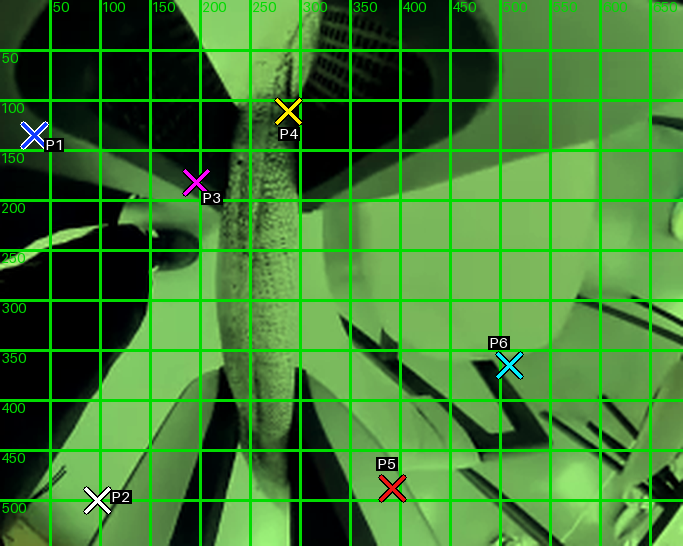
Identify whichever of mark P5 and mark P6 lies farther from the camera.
mark P6

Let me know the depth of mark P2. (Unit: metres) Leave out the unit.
0.906

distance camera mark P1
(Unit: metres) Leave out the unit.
0.039

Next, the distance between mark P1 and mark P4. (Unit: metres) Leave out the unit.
0.052

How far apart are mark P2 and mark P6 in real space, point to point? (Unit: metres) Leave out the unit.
1.658

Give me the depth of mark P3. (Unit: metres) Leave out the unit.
0.070

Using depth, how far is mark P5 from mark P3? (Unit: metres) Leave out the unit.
0.087

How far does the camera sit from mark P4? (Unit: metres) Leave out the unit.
0.080

